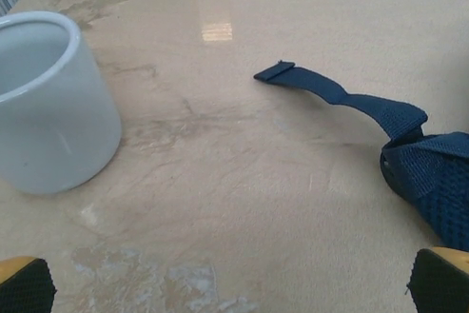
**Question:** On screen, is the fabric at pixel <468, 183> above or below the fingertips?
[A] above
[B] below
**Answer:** [A] above

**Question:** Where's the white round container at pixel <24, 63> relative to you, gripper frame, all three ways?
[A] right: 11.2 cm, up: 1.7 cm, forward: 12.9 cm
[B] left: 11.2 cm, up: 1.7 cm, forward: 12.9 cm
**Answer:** [B] left: 11.2 cm, up: 1.7 cm, forward: 12.9 cm

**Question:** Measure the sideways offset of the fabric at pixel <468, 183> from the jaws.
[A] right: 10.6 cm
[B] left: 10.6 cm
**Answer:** [A] right: 10.6 cm

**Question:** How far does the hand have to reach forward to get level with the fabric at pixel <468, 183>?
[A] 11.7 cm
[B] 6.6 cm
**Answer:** [B] 6.6 cm

